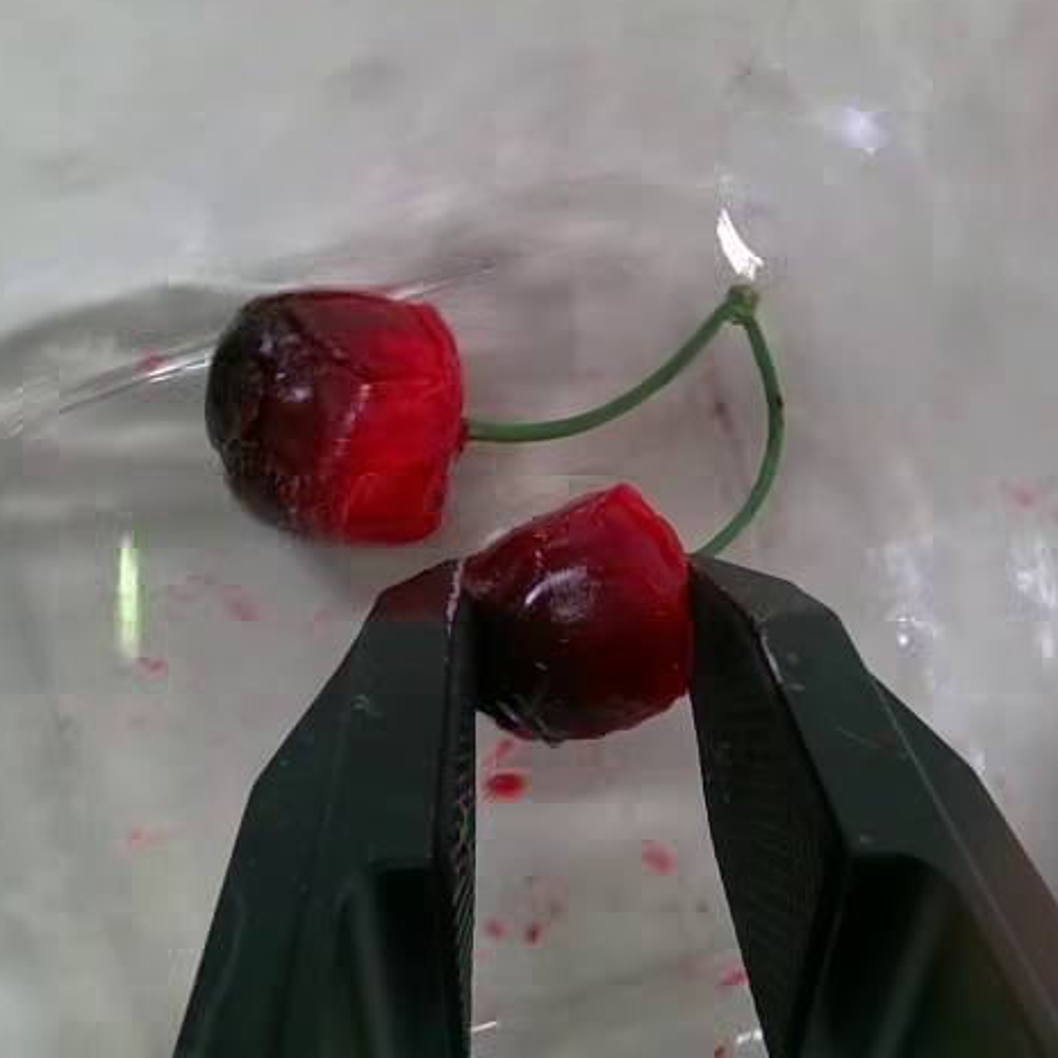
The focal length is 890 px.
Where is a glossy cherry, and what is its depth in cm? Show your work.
Location: (565, 576)
Opposite edges: (566, 506), (598, 739)
Apparent size = √((598 - 566)² + (739 - 506)²) = 235 px
Actual size ≈ 2.5 cm
Distance from the camera = focal length · actual size / apparent size = 890 · 2.5 / 235 = 9.5 cm
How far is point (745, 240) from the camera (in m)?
0.118
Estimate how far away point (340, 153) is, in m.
0.118
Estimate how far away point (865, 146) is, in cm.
11.7
